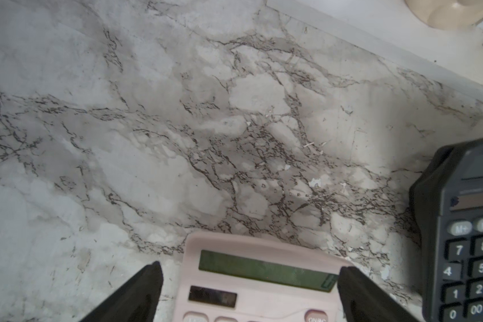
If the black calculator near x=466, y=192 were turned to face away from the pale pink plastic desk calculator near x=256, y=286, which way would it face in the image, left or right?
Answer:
Right.
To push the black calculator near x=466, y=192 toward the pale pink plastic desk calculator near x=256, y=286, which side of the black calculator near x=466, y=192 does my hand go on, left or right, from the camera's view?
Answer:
Right.
